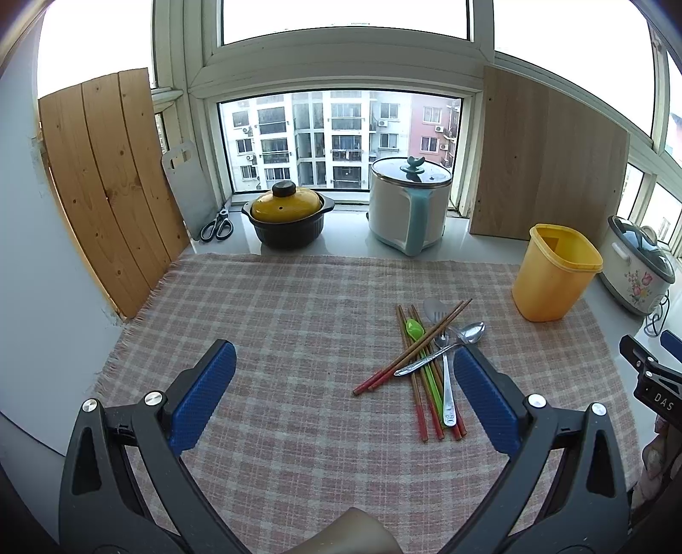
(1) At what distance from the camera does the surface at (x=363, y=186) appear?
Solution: 0.700 m.
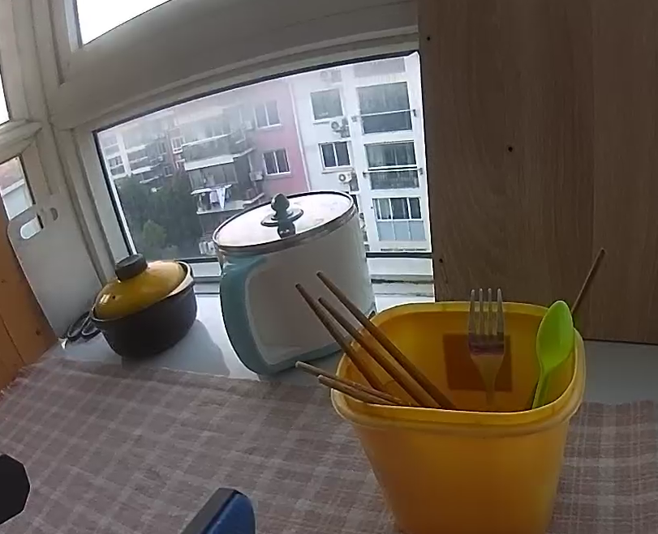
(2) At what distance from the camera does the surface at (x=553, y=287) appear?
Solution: 0.490 m.
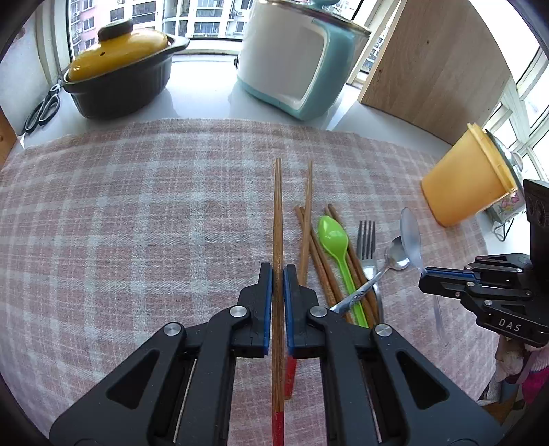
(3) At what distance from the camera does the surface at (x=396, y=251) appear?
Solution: 0.200 m.
